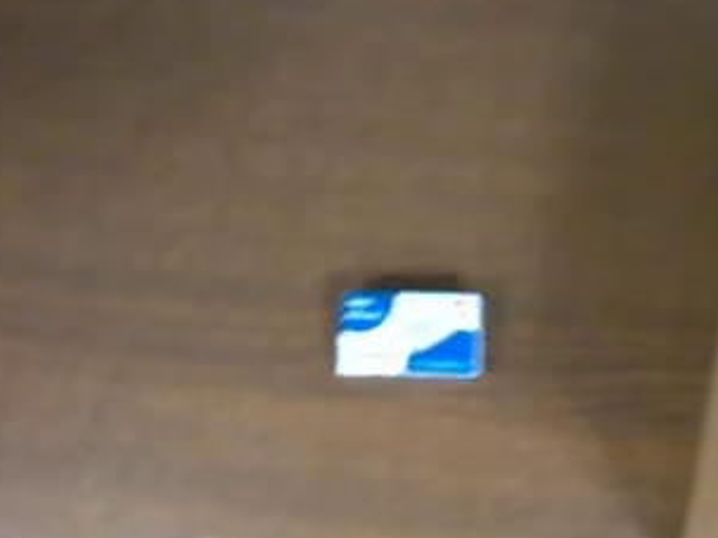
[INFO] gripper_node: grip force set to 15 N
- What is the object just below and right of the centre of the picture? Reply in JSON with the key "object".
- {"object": "small blue-and-white packet"}
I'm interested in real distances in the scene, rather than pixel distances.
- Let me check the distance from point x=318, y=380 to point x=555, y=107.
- It comes to 0.147 m.
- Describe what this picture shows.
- A small blue-and-white rectangular packet lies on a brown, wood-like surface in a slightly blurry photo.
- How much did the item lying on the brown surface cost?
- The photo doesn't show what it cost, so I can't tell.
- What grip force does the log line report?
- 15 N
